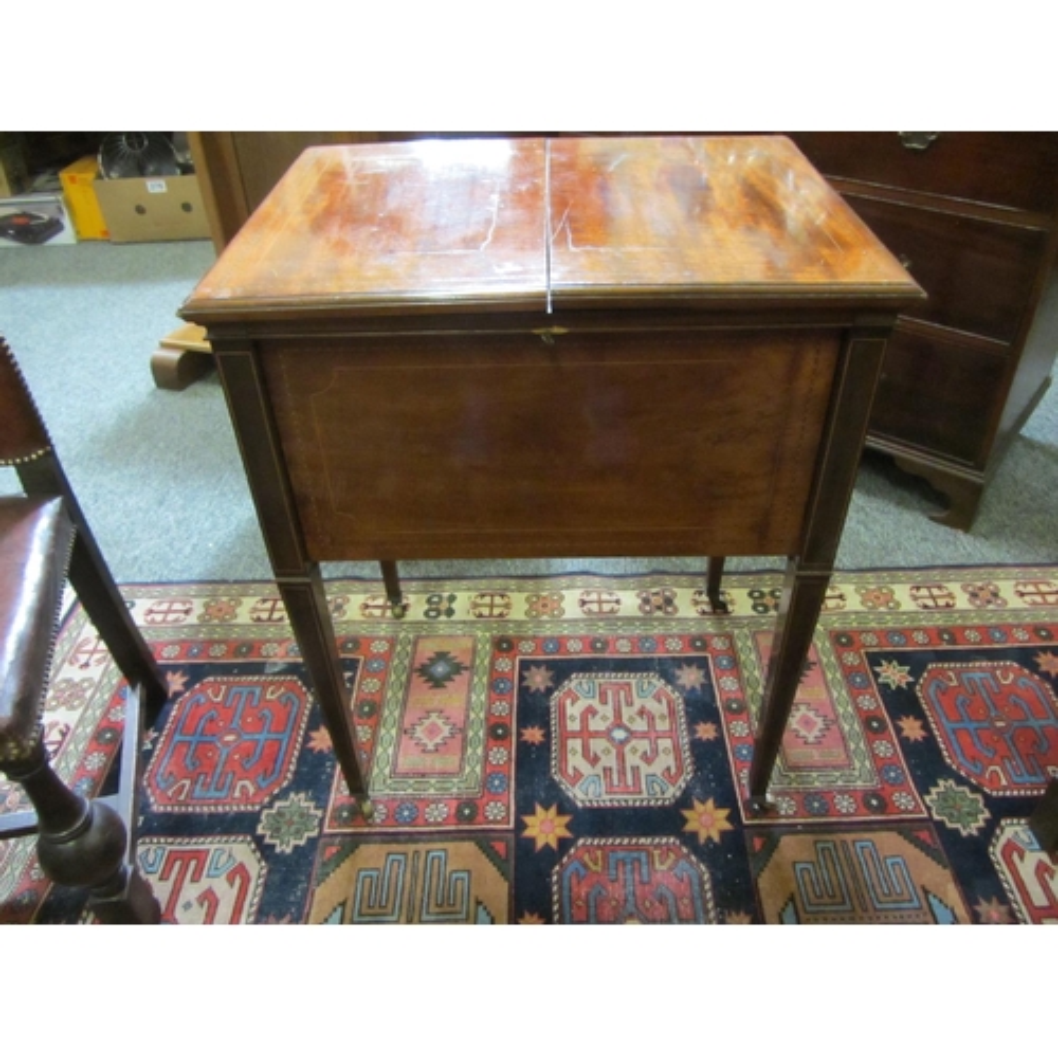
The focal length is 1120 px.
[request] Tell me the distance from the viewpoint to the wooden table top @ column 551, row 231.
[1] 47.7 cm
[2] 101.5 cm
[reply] 2
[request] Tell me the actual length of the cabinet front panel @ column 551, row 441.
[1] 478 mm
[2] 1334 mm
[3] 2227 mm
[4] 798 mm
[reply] 1
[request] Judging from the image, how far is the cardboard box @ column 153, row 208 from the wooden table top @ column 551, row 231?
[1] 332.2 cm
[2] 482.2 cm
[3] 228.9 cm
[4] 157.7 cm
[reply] 3
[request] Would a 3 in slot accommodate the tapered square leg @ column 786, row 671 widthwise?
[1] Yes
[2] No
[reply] 1
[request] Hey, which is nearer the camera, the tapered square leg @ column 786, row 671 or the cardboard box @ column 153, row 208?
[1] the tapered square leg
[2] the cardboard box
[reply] 1
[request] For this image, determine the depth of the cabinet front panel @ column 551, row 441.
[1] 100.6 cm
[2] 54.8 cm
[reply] 1
